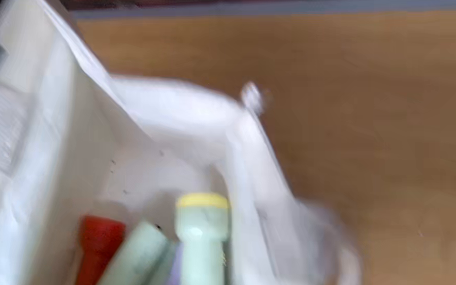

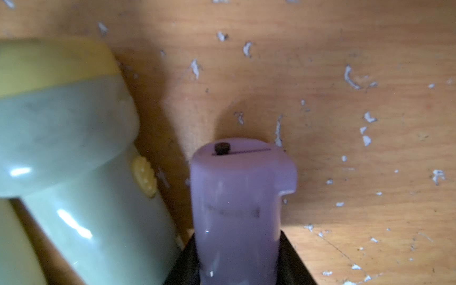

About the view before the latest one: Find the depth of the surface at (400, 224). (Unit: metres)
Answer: 0.326 metres
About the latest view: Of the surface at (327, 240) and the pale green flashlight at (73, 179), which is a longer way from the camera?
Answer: The surface at (327, 240)
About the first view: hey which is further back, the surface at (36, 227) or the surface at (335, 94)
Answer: The surface at (335, 94)
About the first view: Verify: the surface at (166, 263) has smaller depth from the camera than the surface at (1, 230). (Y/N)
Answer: N
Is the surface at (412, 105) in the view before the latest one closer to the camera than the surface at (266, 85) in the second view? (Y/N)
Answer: N
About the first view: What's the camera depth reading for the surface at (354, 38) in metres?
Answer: 0.432 metres
